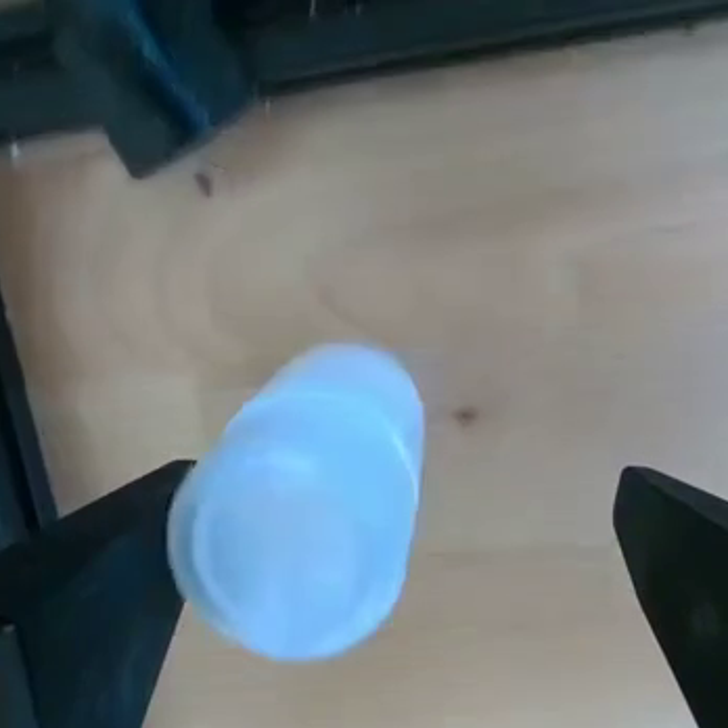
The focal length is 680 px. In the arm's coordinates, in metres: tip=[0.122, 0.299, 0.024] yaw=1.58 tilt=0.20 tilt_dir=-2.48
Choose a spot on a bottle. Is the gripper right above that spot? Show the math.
Bottle: at (293, 509)
Where the gripper would land: (411, 500)
Error right in the picture ≈ -0.014 m
Error up in the picture ≈ 0.009 m
Picture right, in the arm's axes = (cos(yaw), sin(yaw)) = (cos(1.58), sin(1.58)) = (-0.009, 1.000)
Picture up, in the arm's axes = (-sin(yaw), cos(yaw)) = (-1.000, -0.009)
Move = error right × picture right + error up × picture up = -0.014 × (-0.009, 1.000) + 0.009 × (-1.000, -0.009) = (-0.009, -0.014) m
Target = tip + move = (0.122, 0.299) + (-0.009, -0.014) = (0.113, 0.285) m
Length of the move = √((-0.009)² + (-0.014)²) = 0.017 m
Lined up (within 0.02 m)? 0.017 < 0.02, so yes
